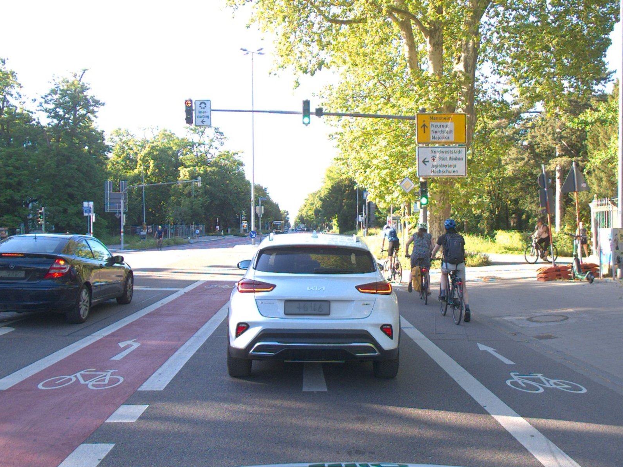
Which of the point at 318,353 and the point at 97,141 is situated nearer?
the point at 318,353

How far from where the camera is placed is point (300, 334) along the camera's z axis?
6.08 meters

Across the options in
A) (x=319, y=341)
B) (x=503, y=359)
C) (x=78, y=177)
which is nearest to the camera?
(x=319, y=341)

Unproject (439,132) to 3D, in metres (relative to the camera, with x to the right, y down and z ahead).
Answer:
(4.51, -3.40, 22.14)

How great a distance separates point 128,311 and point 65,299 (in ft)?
7.18

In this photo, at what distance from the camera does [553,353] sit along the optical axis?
8.23 meters

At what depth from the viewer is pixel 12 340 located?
28.9 ft

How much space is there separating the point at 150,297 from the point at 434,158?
38.7 feet

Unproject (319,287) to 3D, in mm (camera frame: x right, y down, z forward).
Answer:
(74, 495, 6065)

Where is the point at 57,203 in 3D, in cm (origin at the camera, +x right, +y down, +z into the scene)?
(-2493, -280, 6229)

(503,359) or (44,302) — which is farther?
(44,302)

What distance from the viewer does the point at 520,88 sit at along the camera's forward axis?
21.1 m

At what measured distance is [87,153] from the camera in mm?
66722

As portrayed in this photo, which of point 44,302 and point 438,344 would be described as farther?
point 44,302

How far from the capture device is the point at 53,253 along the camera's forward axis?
388 inches

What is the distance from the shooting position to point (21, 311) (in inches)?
379

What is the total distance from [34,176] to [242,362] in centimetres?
6066

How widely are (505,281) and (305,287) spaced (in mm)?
12286

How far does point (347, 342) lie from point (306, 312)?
47cm

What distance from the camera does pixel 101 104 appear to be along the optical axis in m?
62.9

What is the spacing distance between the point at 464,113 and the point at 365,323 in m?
17.6

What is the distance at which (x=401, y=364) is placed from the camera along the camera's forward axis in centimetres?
636

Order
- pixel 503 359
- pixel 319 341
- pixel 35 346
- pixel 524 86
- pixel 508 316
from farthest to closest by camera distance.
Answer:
1. pixel 524 86
2. pixel 508 316
3. pixel 35 346
4. pixel 503 359
5. pixel 319 341
